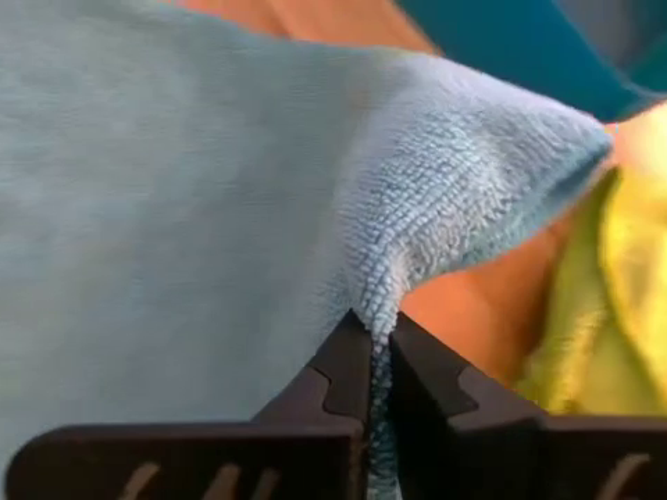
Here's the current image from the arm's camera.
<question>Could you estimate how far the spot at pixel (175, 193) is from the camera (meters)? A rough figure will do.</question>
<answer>0.18</answer>
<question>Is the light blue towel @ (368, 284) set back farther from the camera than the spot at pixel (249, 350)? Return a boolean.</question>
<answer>False</answer>
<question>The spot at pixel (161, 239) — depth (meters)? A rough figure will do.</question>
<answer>0.17</answer>
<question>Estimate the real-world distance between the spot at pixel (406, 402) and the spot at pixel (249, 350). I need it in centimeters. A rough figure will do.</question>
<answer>10</answer>
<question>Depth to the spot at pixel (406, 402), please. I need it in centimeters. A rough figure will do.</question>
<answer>8</answer>
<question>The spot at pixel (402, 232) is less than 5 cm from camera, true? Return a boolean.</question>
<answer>False</answer>
